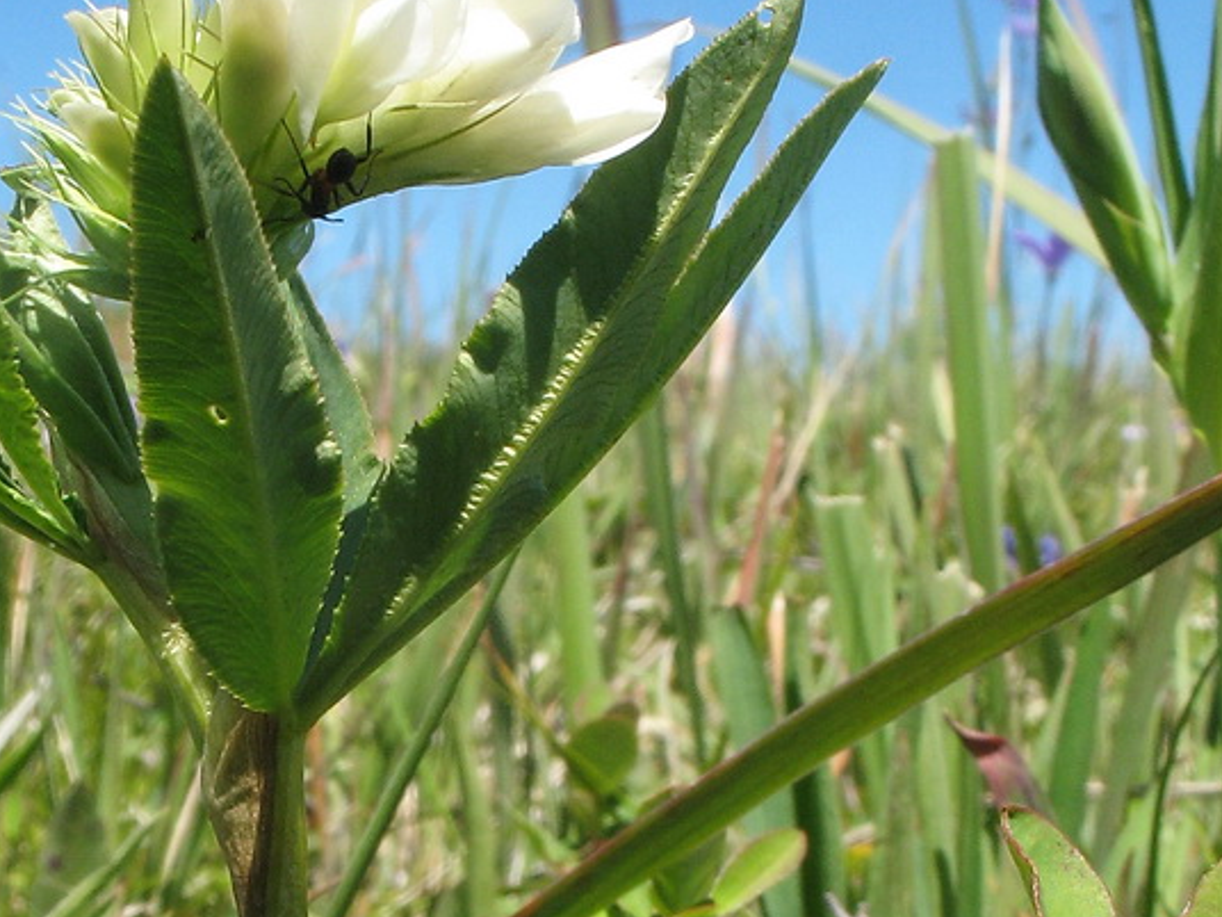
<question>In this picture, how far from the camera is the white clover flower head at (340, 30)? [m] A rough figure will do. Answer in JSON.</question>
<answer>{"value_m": 0.13}</answer>
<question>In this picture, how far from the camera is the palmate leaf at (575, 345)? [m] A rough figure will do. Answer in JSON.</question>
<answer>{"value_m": 0.13}</answer>
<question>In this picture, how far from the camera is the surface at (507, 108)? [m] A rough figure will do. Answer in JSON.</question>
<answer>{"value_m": 0.14}</answer>
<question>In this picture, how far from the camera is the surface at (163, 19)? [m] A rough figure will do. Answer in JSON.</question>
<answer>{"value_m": 0.14}</answer>
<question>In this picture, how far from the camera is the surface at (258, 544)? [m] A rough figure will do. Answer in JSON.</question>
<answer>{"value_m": 0.12}</answer>
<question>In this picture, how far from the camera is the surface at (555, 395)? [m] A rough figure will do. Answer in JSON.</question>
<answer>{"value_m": 0.13}</answer>
